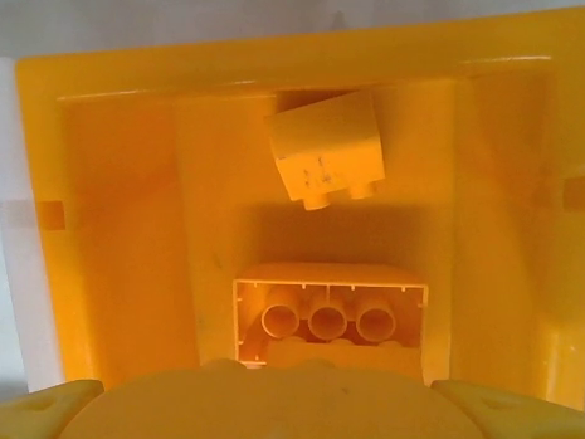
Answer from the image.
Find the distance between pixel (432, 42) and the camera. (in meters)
Pixel (432, 42) sits about 0.096 m away.

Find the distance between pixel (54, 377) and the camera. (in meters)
Pixel (54, 377) sits about 0.119 m away.

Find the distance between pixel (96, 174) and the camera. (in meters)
Pixel (96, 174) sits about 0.119 m away.

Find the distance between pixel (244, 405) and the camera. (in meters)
Pixel (244, 405) sits about 0.073 m away.

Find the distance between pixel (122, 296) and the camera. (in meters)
Pixel (122, 296) sits about 0.132 m away.

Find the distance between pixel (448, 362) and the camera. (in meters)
Pixel (448, 362) sits about 0.191 m away.

